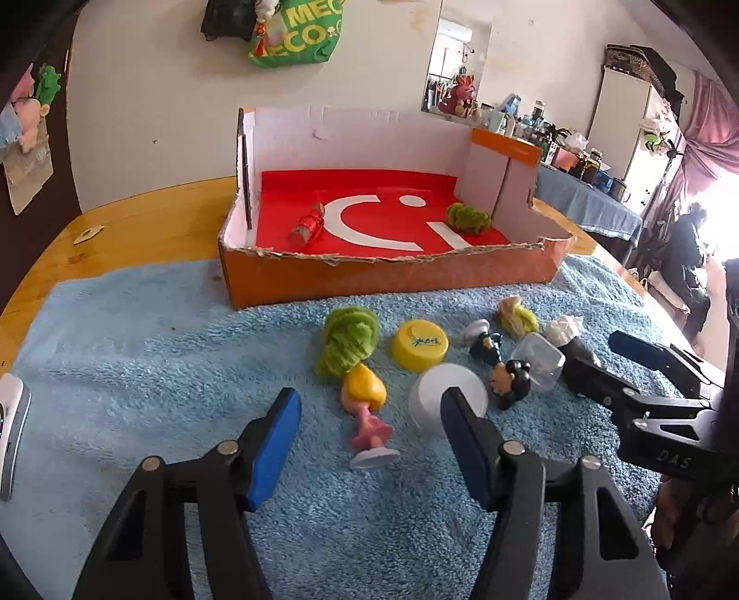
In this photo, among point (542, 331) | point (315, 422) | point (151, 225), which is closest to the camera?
point (315, 422)

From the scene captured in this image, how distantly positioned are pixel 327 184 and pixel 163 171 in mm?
1169

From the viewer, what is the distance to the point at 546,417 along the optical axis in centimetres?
13.4

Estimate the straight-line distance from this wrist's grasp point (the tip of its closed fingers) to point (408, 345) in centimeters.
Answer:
3.4

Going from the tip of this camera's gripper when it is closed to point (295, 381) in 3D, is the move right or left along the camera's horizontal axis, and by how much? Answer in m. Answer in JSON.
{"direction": "left", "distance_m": 0.037}

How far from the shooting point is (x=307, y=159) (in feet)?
0.93

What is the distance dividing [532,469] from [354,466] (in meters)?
0.07

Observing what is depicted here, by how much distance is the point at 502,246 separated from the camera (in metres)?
0.16

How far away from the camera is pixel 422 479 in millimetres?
108

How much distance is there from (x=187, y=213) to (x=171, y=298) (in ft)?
0.58

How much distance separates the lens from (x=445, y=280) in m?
0.18

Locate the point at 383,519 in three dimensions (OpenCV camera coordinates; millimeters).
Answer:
(5, 80, 94)

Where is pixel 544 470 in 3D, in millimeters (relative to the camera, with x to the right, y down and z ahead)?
(49, 42, 60)

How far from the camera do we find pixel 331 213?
0.27 metres

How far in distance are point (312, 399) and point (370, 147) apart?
296 millimetres

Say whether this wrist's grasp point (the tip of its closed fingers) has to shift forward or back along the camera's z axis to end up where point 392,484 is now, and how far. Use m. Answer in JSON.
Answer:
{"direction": "back", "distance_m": 0.025}

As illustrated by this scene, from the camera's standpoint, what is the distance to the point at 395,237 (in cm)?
24.8

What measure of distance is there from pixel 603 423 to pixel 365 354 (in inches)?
6.47

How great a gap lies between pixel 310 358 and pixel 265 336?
0.03 meters

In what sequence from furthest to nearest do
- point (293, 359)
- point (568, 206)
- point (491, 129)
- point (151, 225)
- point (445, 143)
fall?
point (491, 129), point (568, 206), point (445, 143), point (151, 225), point (293, 359)

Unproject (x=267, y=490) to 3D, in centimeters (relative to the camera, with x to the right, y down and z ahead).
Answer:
(-3.1, 5.1, 7.0)

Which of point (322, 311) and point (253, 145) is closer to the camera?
point (322, 311)

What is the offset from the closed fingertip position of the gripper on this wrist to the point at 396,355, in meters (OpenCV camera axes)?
(0.014, -0.016, 0.020)

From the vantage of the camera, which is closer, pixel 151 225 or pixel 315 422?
pixel 315 422

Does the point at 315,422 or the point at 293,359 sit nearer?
the point at 315,422

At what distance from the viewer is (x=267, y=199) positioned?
0.28 m

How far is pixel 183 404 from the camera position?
113 millimetres
